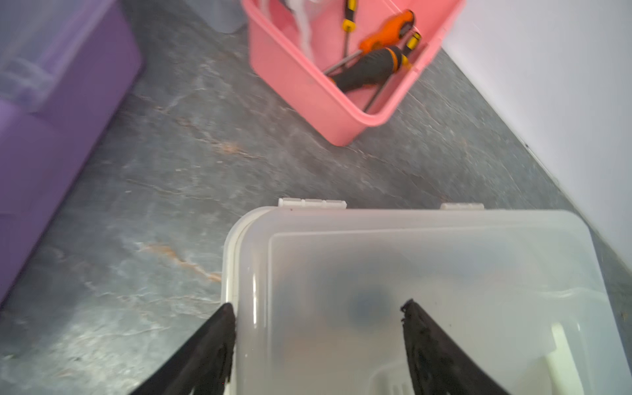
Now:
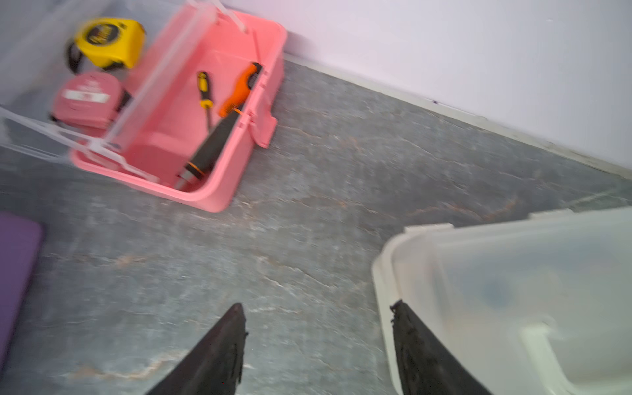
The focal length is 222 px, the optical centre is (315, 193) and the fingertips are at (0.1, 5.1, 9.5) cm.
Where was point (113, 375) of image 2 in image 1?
[193, 266]
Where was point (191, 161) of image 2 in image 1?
[333, 77]
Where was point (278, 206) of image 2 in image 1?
[390, 171]
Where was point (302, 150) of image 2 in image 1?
[421, 127]
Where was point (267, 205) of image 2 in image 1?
[380, 164]
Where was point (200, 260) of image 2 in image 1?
[307, 186]
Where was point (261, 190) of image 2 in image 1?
[377, 146]
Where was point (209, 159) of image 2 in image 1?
[353, 83]
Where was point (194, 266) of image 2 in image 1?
[299, 190]
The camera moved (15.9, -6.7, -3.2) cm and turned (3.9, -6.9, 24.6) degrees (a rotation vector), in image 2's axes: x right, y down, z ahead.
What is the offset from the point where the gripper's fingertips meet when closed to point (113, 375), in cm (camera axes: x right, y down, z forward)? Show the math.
In image 1: (193, 266)
Lens distortion: small
With the camera's turn undone = (193, 266) rotated by (-3.9, 6.9, -24.6) degrees = (265, 317)
Parallax in x = 265 - 113 = 152 px
Pixels from centre = 265 - 315 = -50 px
Depth = (focal length × move right - pixels from centre × move ahead) / parallax = (222 × 15.9 - (-50) × (-3.2)) / 152 = (3529.8 - 160) / 152 = 3369.8 / 152 = 22.2 cm
Right of the camera ≈ -20.3 cm
Down from the camera ≈ 17.0 cm
From the fingertips = (right, down, depth) - fingertips = (-20.3, 17.0, 22.2) - (0.1, 5.1, 9.5) = (-20.4, 11.9, 12.7) cm
Is that point where the fingertips would close? no
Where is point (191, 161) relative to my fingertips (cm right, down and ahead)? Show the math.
In image 1: (333, 77)
Lens distortion: small
With the camera's turn undone = (333, 77) rotated by (-3.9, 6.9, -24.6) degrees = (313, 92)
Parallax in x = 313 - 191 = 122 px
Pixels from centre = 313 - 315 = -2 px
Depth = (focal length × move right - pixels from centre × move ahead) / parallax = (222 × 15.9 - (-2) × (-3.2)) / 122 = (3529.8 - 6.4) / 122 = 3523.4 / 122 = 28.9 cm
Right of the camera ≈ -16.3 cm
Down from the camera ≈ -3.9 cm
From the fingertips = (right, down, depth) - fingertips = (-16.3, -3.9, 28.9) - (0.1, 5.1, 9.5) = (-16.4, -9.0, 19.4) cm
Is that point where the fingertips would close? no
